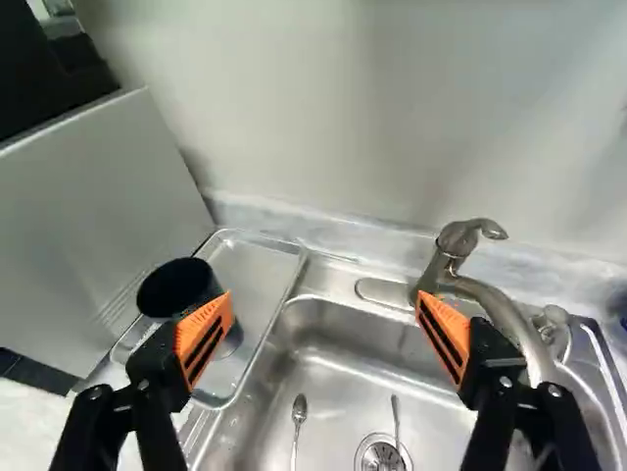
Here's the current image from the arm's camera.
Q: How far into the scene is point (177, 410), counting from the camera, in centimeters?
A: Close to 11.8 centimeters.
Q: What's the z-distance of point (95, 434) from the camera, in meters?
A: It's about 0.086 meters away.
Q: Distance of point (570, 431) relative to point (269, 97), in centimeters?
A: ~45.6 centimeters
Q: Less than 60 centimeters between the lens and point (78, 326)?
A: yes
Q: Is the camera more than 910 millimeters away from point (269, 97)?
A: no
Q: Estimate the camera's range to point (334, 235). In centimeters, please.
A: It's roughly 50.9 centimeters from the lens.
